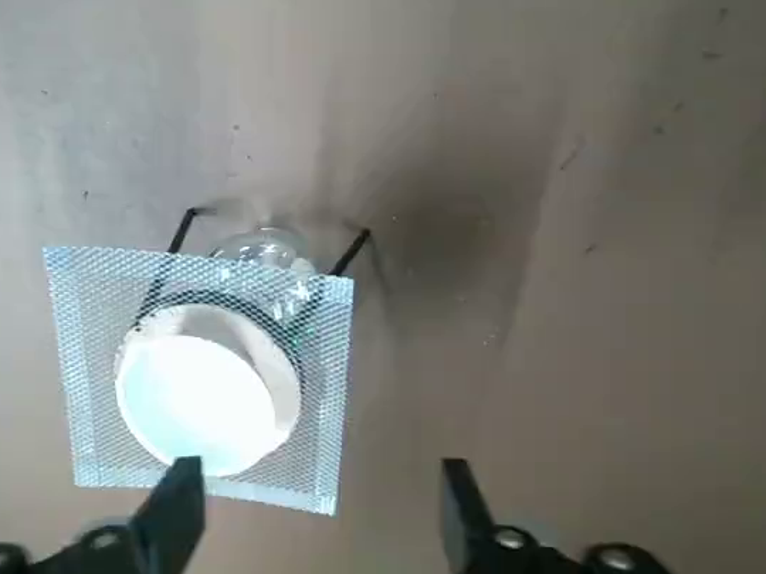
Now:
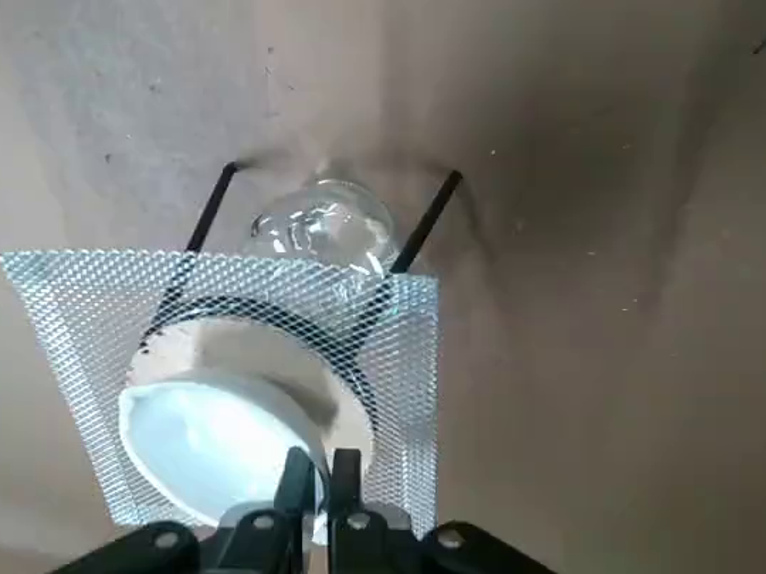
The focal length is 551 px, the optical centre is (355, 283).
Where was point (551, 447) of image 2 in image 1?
[431, 458]
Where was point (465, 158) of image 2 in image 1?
[374, 220]
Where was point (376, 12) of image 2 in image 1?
[316, 111]
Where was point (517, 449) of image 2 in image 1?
[404, 461]
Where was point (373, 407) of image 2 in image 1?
[303, 378]
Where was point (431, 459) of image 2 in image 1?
[340, 416]
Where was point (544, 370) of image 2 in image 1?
[426, 390]
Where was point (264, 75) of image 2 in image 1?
[228, 146]
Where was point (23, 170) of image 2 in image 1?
[5, 199]
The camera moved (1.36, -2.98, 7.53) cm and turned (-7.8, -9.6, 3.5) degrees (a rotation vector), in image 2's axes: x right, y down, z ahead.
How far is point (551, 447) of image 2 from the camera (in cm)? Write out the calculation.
In image 1: (431, 458)
Lens distortion: small
Without the rotation = (431, 458) rotated by (7.8, 9.6, -3.5) degrees = (533, 376)
Shift in y = 376 − 447 = -71 px
Pixels from centre = 376 − 283 = 93 px
Depth = (focal length × move down − pixels from centre × move ahead) ÷ shift = (551 × (-2.98) − 93 × 7.53) ÷ (-71) = (-1641.98 − 700.29) ÷ (-71) = -2342.27 ÷ (-71) = 33.0 cm
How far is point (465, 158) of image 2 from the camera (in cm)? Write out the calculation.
In image 1: (374, 220)
Lens distortion: small
Without the rotation = (374, 220) rotated by (7.8, 9.6, -3.5) degrees = (463, 136)
Shift in y = 136 − 158 = -22 px
Pixels from centre = 136 − 283 = -147 px
Depth = (focal length × move down − pixels from centre × move ahead) ÷ shift = (551 × (-2.98) − (-147) × 7.53) ÷ (-22) = (-1641.98 − (-1106.91)) ÷ (-22) = -535.07 ÷ (-22) = 24.3 cm
